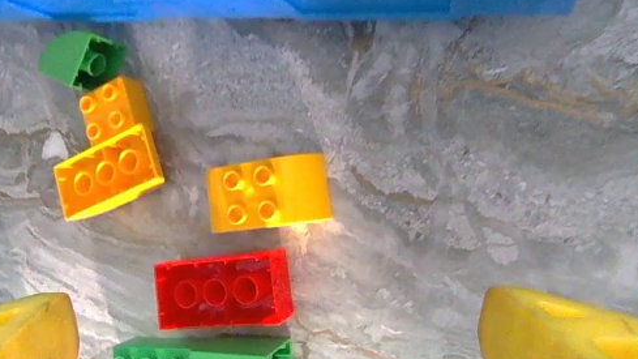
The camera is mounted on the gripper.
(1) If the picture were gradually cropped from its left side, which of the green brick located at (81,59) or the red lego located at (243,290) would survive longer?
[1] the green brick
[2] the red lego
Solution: 2
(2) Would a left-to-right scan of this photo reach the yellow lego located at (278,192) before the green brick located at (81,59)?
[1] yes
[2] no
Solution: 2
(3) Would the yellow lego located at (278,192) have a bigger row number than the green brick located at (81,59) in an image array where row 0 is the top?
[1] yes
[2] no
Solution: 1
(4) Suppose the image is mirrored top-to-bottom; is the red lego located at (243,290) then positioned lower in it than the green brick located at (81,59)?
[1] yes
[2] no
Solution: 2
